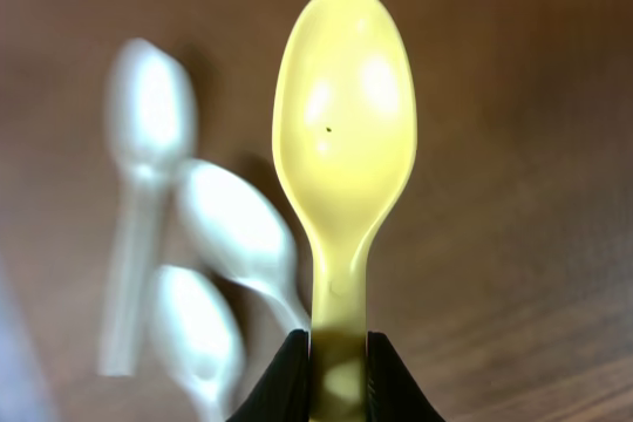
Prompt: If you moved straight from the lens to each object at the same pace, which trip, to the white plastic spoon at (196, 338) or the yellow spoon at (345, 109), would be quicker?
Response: The yellow spoon.

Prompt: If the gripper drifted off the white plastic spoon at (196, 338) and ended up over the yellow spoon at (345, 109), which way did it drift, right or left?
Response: Right.

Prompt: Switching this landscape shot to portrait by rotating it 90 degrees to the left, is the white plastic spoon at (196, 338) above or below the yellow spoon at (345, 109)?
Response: Below.

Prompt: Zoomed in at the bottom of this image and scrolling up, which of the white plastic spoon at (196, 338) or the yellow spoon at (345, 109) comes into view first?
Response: The white plastic spoon.

